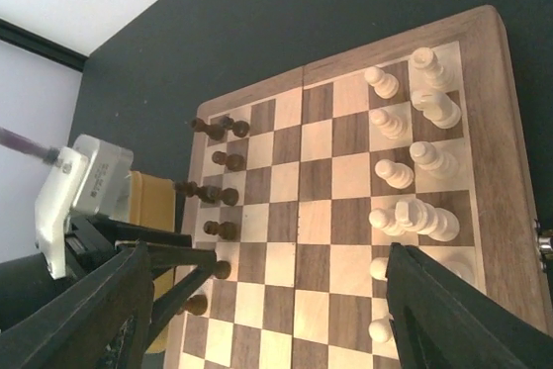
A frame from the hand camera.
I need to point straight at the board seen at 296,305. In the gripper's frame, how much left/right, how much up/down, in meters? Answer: right: 0.021 m, down: 0.151 m
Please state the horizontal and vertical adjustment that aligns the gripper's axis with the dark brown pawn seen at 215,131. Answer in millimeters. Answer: left: 49 mm, down: 89 mm
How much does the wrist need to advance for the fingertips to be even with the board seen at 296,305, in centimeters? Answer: about 11.6 cm
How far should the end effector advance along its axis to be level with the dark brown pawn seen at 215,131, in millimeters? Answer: about 261 mm
